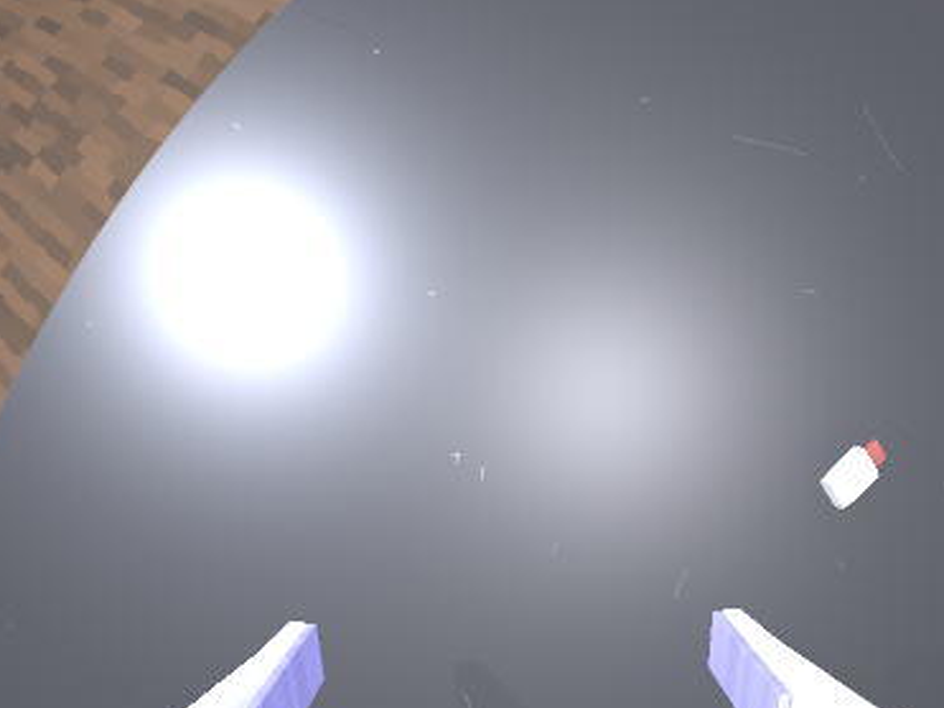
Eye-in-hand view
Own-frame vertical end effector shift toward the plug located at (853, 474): up
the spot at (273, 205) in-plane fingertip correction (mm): 76 to the left, 110 up
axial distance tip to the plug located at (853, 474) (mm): 57
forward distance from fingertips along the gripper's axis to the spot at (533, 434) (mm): 63
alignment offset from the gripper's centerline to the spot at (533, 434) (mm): 6 to the right, 38 up
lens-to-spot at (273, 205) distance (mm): 179
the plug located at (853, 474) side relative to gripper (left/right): right
